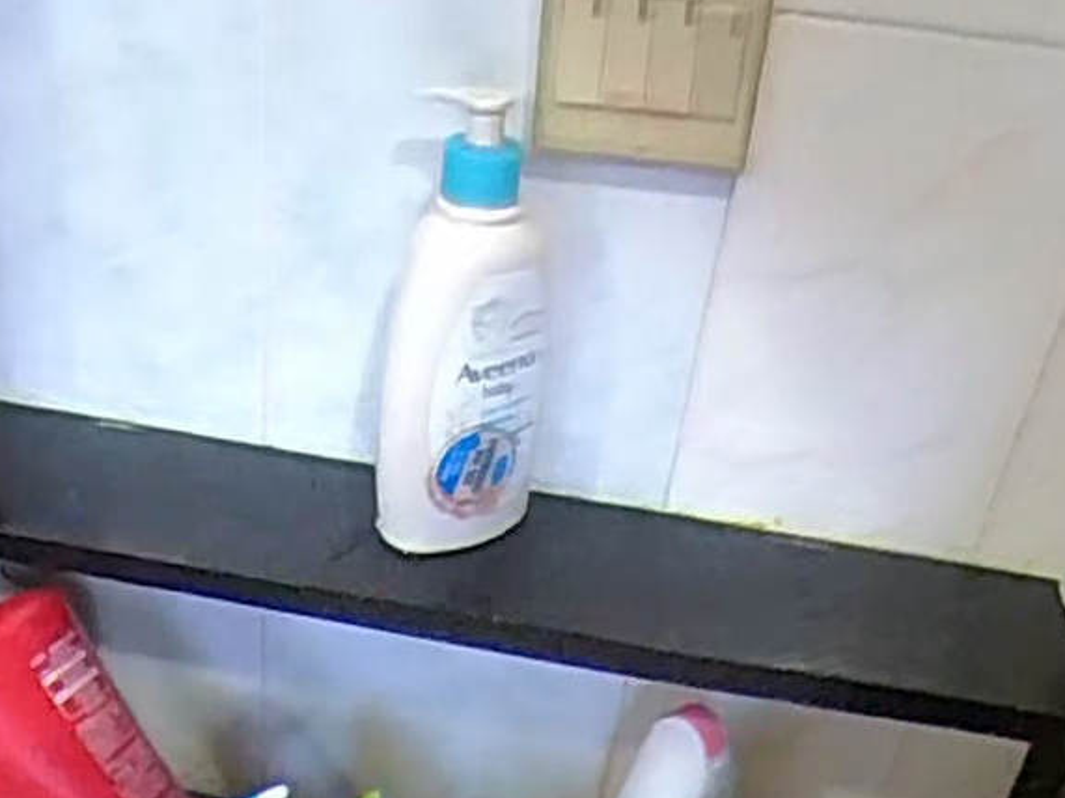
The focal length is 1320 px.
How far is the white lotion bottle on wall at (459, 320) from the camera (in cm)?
56.0
